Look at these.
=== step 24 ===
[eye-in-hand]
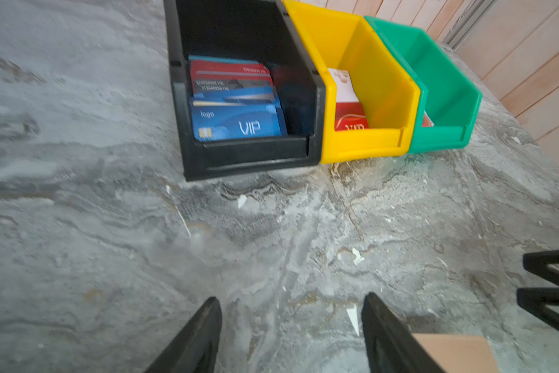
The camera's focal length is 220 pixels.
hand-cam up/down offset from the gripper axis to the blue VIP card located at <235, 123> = 3 cm up
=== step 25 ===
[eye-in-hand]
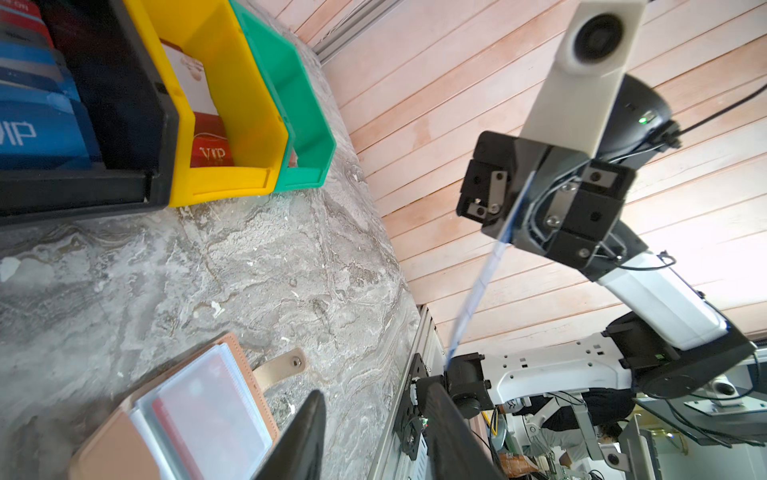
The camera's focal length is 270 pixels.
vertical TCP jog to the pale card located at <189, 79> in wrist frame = 11 cm up
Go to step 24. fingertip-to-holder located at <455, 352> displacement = 12 cm to the right / 9 cm down / 3 cm forward
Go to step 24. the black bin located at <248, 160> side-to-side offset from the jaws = 3 cm to the left
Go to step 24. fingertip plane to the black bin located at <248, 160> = 11 cm
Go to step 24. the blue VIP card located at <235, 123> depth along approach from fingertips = 16 cm
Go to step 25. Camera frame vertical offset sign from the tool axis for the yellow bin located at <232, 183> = Up
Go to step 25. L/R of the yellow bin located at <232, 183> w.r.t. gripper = Left
